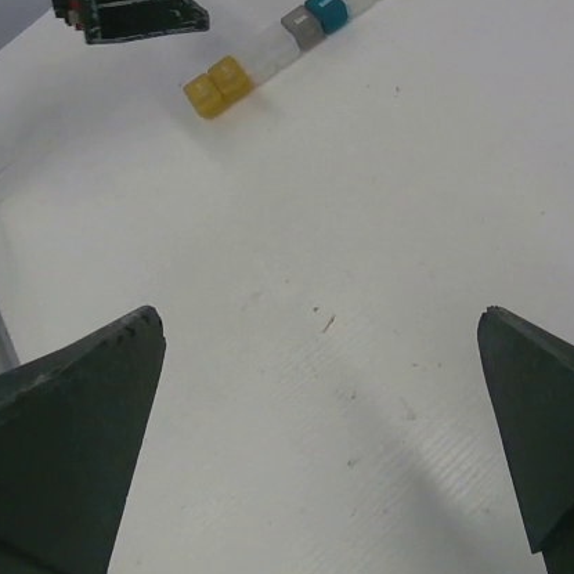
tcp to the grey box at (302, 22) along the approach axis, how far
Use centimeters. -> 41.5 cm
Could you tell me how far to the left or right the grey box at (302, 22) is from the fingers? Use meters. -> Left 0.023 m
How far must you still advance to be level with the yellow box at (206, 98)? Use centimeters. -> 35.5 cm
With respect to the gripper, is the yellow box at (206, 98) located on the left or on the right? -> Left
